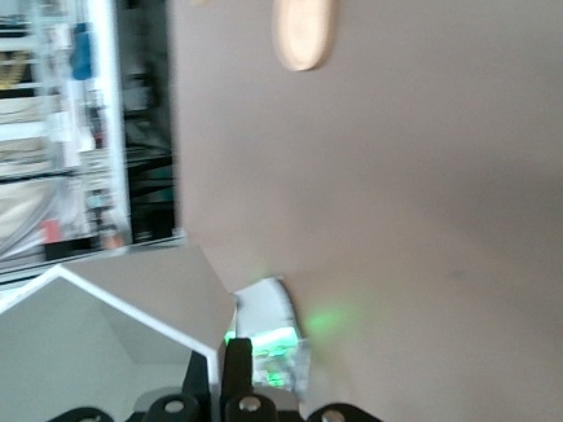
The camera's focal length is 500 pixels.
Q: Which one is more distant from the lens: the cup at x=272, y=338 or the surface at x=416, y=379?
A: The cup at x=272, y=338
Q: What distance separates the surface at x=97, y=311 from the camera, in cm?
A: About 19.4cm
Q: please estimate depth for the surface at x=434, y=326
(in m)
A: About 0.647m
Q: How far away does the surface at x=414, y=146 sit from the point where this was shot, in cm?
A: About 61.6cm
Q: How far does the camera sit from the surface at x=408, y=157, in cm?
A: About 63.2cm
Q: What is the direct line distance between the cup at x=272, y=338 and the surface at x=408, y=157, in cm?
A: About 51.7cm
